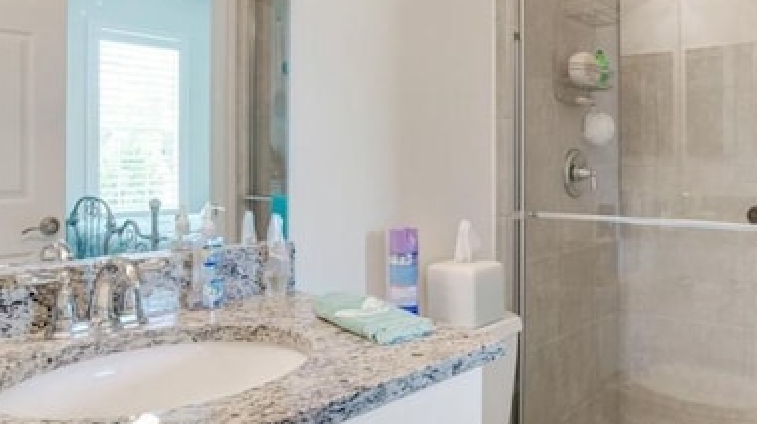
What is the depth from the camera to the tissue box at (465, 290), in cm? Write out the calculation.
Edge pixels: (425, 294), (505, 294)
Physical size across the view ≈ 19.4 cm
Size in the image = 505 − 425 = 80 px
Focal length ≈ 670 px
Distance from the camera = focal length × physical size ÷ size in the image = 670 × 19.4 ÷ 80 = 162.5 cm
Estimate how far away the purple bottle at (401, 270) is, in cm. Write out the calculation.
Edge pixels: (403, 227), (403, 308)
Physical size across the view ≈ 19.1 cm
Size in the image = 308 − 227 = 81 px
Distance from the camera = focal length × physical size ÷ size in the image = 670 × 19.1 ÷ 81 = 158.0 cm
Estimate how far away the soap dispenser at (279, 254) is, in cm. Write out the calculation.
Edge pixels: (278, 214), (275, 294)
Physical size across the view ≈ 15.9 cm
Size in the image = √((278 − 275)² + (294 − 214)²) = 80 px
Distance from the camera = focal length × physical size ÷ size in the image = 670 × 15.9 ÷ 80 = 133.2 cm
